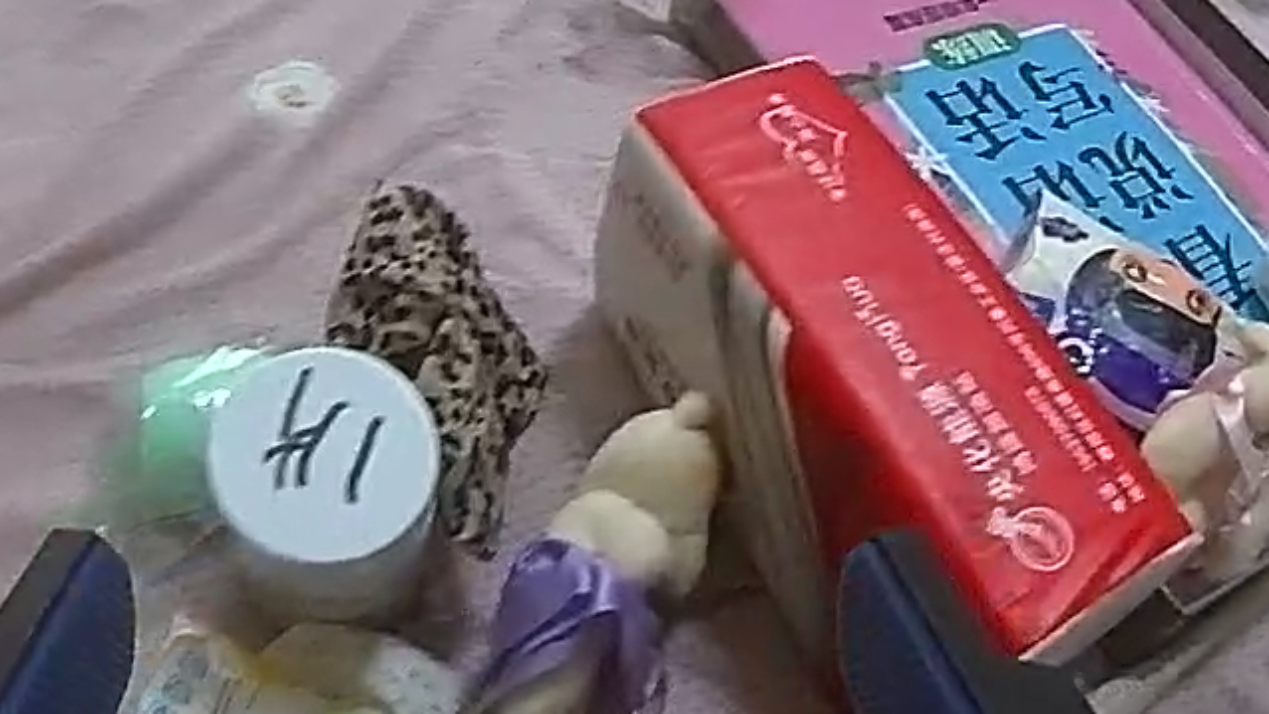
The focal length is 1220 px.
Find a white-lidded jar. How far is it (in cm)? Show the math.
Pixel: (327, 456)
Edges: (209, 485), (436, 485)
Apparent size = 436 - 209 = 227 px
Physical size ~ 4.7 cm
Depth = focal length * physical size / apparent size = 1220 * 4.7 / 227 = 25.3 cm
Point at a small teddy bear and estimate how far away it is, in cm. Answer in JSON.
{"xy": [581, 627], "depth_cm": 26.3}
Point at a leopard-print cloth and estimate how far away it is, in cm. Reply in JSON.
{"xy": [414, 303], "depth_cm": 29.7}
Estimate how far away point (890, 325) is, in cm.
28.7
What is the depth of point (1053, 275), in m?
0.367
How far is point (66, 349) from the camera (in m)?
0.366
